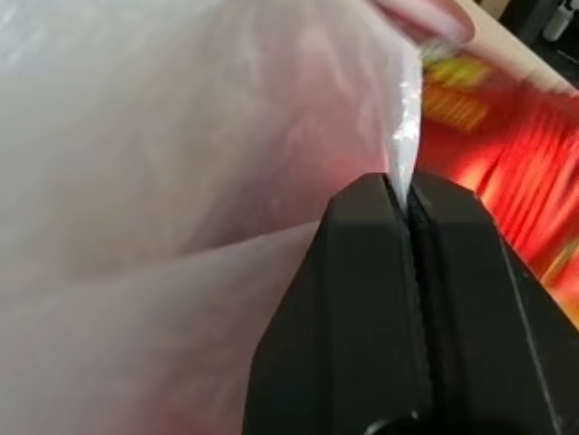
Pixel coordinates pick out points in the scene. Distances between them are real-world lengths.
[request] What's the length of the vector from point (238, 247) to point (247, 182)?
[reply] Around 1.7 centimeters.
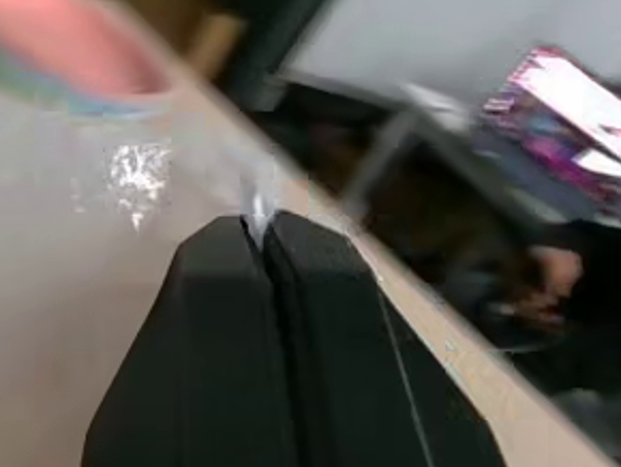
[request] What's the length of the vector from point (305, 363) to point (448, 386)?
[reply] Around 1.1 centimeters.
